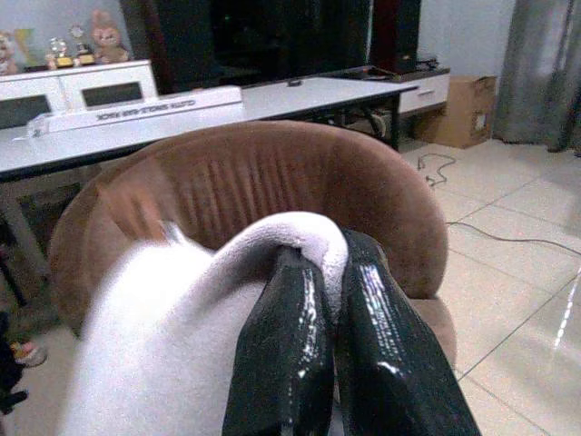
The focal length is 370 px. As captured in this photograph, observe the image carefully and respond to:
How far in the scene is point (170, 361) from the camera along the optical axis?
0.350 feet

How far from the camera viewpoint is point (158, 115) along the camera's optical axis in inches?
51.75

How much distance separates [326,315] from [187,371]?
2.20 inches

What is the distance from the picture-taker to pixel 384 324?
64 mm

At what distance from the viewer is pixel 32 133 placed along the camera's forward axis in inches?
45.82

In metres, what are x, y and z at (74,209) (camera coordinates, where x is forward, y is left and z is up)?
(0.797, 0.463, 0.017)

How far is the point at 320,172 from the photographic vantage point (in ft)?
3.06

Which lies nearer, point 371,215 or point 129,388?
point 129,388

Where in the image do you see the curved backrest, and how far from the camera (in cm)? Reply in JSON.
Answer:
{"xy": [272, 172], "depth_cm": 94.7}

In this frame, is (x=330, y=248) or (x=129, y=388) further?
(x=129, y=388)

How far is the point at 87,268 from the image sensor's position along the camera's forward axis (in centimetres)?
72.6

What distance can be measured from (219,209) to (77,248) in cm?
32.2

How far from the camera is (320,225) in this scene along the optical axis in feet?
0.28

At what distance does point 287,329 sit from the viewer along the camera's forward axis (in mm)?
62

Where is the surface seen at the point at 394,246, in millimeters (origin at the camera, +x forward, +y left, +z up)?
(809, -226, -64)

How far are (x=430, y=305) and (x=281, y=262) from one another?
32.47 inches

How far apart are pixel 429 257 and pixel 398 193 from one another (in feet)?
0.50

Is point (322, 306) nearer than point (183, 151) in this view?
Yes
